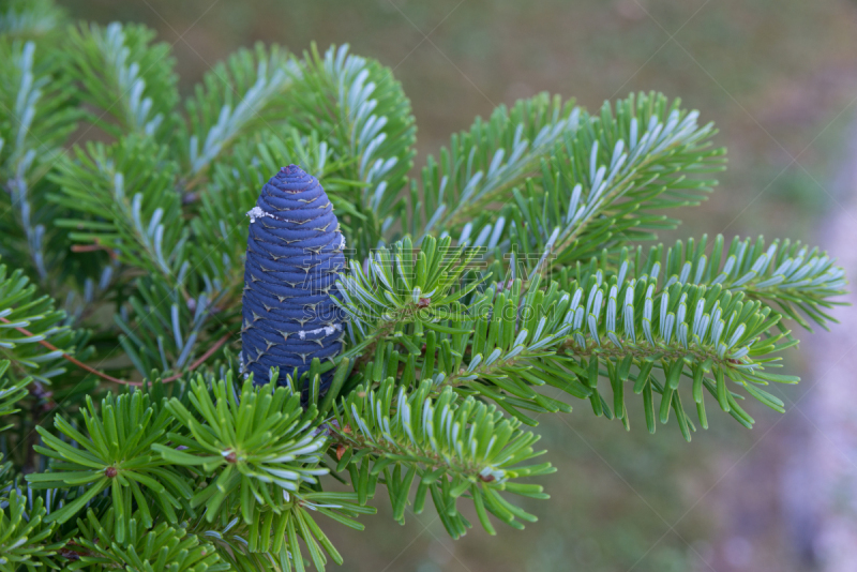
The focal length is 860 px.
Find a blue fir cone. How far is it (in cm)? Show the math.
Location: (290, 279)
Edges: (284, 381), (297, 167)
Apparent size = sqrt((297 - 284)^2 + (381 - 167)^2) = 214 px
Real size: about 5.5 cm
Distance = focal length * real size / apparent size = 860 * 5.5 / 214 = 22.1 cm
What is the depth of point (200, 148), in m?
0.319
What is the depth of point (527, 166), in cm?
28.7
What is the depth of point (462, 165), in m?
0.282
